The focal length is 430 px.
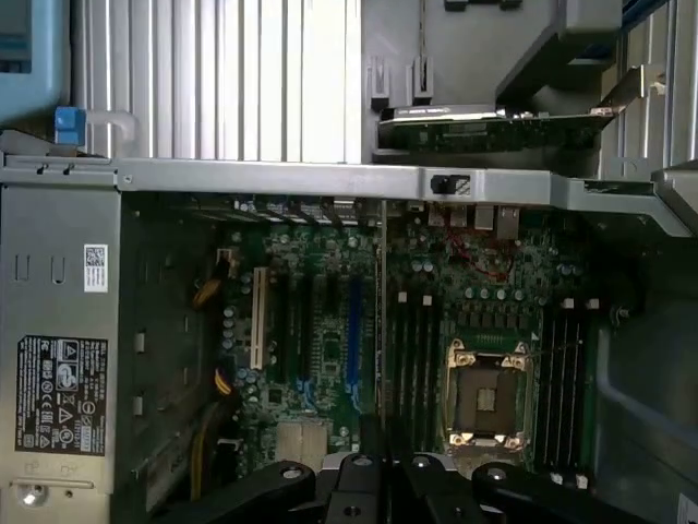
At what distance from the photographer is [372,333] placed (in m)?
0.372

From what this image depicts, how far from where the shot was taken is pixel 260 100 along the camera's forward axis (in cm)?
38.7

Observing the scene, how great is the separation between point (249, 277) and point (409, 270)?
138 mm

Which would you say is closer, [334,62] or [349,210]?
[349,210]

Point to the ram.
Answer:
(381, 328)

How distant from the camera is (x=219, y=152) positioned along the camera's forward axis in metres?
0.389

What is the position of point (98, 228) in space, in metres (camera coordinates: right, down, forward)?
(-0.134, -0.021, 0.229)

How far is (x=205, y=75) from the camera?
0.388 metres

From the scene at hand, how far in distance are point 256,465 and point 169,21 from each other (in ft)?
1.343

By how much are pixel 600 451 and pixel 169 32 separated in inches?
20.67

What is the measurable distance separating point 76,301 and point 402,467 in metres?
0.206

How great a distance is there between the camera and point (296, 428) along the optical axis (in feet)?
1.214

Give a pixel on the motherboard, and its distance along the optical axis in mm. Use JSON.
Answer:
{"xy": [316, 328], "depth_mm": 375}

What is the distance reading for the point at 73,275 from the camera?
9.06 inches

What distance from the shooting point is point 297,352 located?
1.230 feet

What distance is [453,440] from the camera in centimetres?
36.5

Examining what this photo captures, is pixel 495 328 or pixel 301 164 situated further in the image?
pixel 495 328

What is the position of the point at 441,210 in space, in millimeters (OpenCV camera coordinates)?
(76, -46, 350)

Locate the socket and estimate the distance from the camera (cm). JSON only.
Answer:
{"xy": [485, 393], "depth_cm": 36.9}

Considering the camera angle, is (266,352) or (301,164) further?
(266,352)
